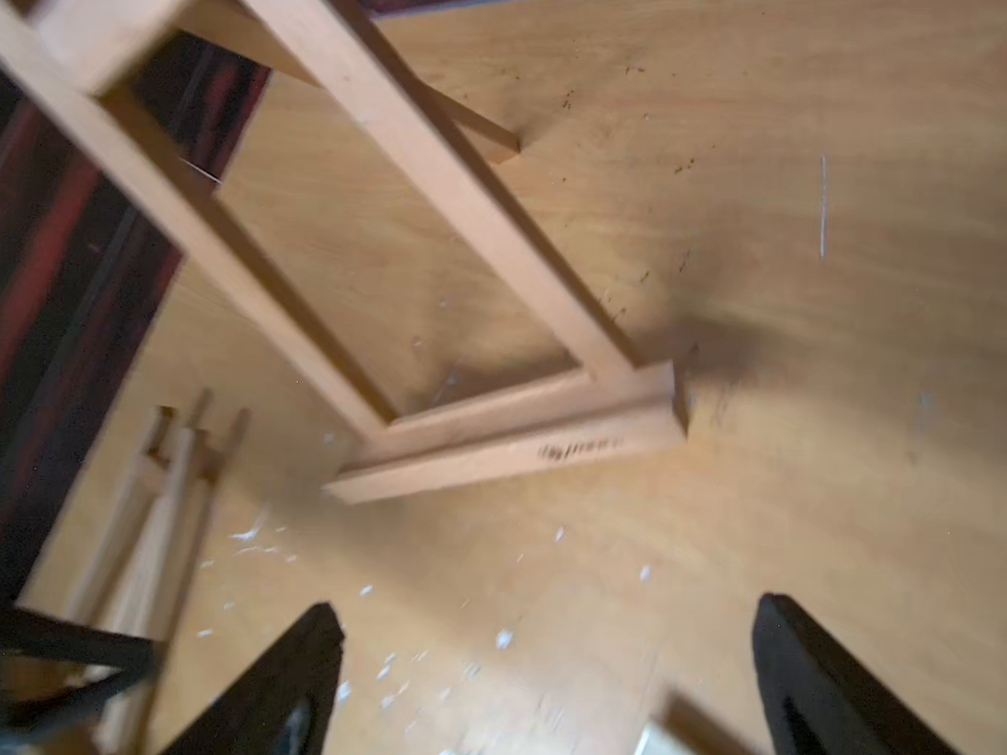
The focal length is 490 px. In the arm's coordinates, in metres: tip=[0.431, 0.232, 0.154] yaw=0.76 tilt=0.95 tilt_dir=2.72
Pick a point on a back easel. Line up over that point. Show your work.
Back easel: pixel (65, 38)
Going straight down, the gripper lands at: (692, 594)
Offset right in the picture ≈ -0.120 m
Offset up in the picture ≈ 0.143 m
Picture right, in the arm's axes = (cos(yaw), sin(yaw)) = (cos(0.76), sin(0.76)) = (0.725, 0.689)
Picture up, in the arm's axes = (-sin(yaw), cos(yaw)) = (-0.689, 0.725)
Move = offset right * picture right + offset up * picture up = -0.120 * (0.725, 0.689) + 0.143 * (-0.689, 0.725) = (-0.186, 0.021) m
Target = tip + move = (0.431, 0.232) + (-0.186, 0.021) = (0.245, 0.253) m
Length of the move = sqrt((-0.186)^2 + 0.021^2) = 0.187 m
Lined up to begin with (within 0.02 m)? 0.187 >= 0.02, so no
